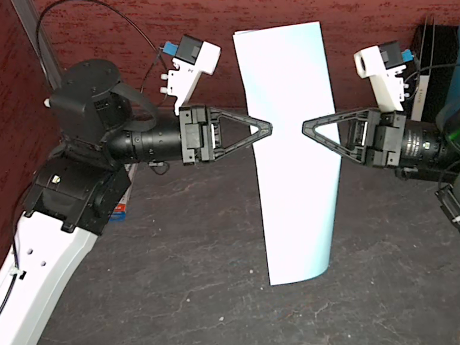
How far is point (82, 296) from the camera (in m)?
0.894
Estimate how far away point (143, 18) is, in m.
1.029
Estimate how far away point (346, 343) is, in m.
0.839
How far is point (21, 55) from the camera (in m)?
1.017
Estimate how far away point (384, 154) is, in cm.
46.9
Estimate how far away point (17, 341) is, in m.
0.391
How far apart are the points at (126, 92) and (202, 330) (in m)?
0.594
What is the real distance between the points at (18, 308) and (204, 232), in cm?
60.5
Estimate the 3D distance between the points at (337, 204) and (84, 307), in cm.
62.5
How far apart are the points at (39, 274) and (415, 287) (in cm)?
75.4
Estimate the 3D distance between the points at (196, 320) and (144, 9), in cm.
70.4
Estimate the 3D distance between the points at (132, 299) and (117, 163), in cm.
52.8
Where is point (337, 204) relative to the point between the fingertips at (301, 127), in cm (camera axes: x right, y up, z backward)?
4.5, -9.2, -1.9
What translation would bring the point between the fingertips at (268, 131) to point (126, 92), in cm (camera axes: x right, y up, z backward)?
-14.1, 3.3, 9.2
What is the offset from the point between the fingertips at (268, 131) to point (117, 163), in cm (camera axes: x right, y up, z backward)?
-16.3, -3.7, 5.4
